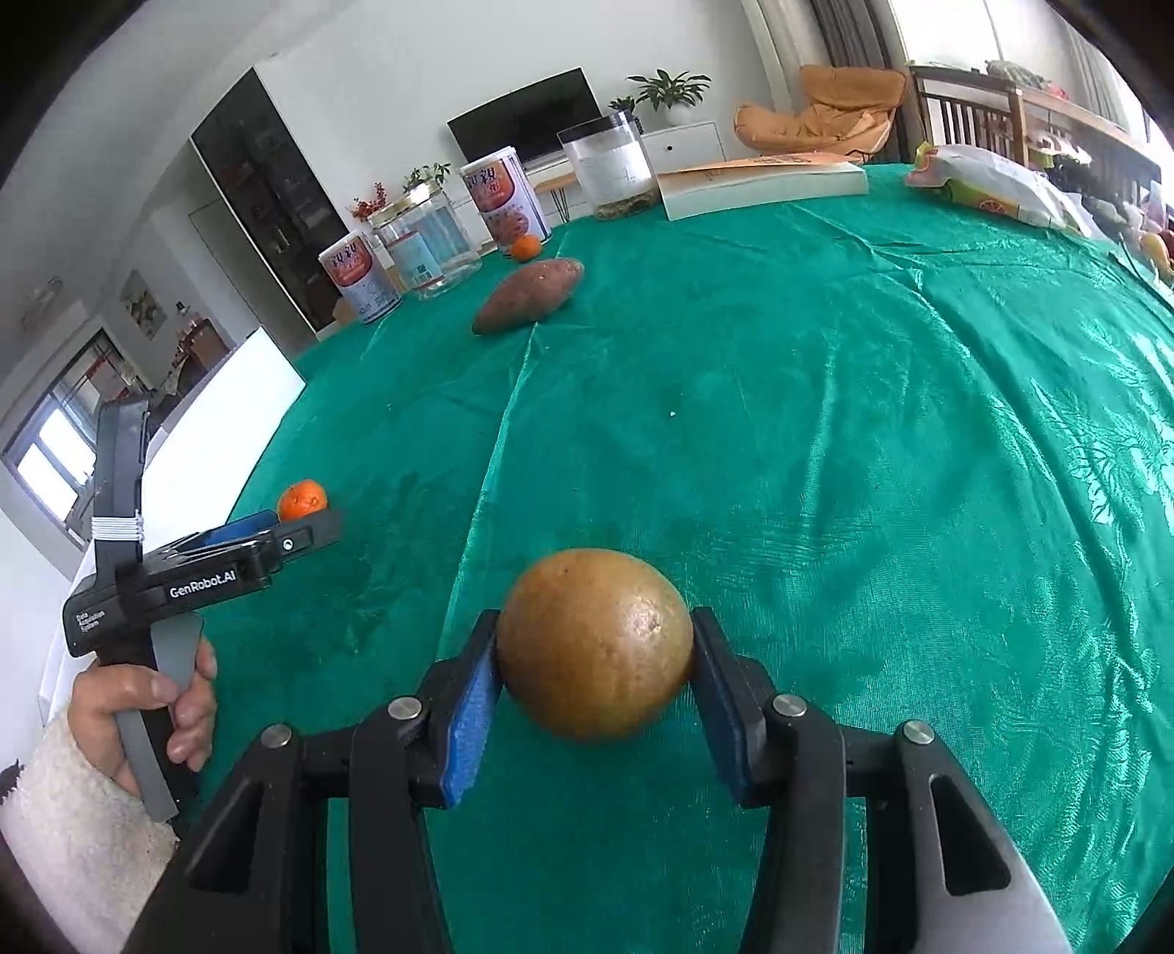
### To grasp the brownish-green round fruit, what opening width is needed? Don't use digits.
Forty-six millimetres

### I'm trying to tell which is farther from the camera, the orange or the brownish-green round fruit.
The orange

